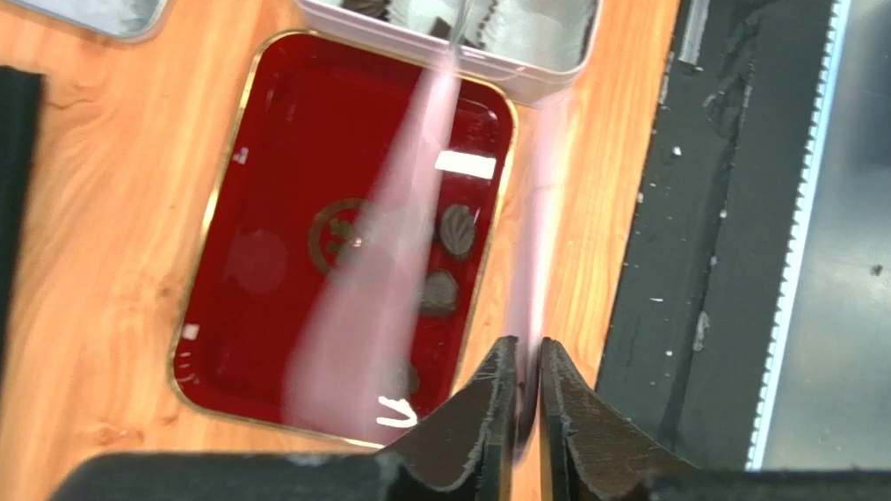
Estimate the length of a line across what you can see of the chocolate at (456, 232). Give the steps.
Real span ≈ 3.2 cm
Edges: (452, 255), (462, 205)
Span in pixels = √((462 − 452)² + (255 − 205)²) = 51 px
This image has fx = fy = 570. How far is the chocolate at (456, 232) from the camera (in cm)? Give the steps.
Distance from the camera = focal length × real span ÷ span in pixels = 570 × 3.2 ÷ 51 = 35.8 cm
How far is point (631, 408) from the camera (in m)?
0.389
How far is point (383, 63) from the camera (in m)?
0.363
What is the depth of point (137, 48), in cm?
35.4
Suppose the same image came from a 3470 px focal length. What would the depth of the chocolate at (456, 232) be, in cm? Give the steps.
Distance from the camera = focal length × real span ÷ span in pixels = 3470 × 3.2 ÷ 51 = 217.7 cm
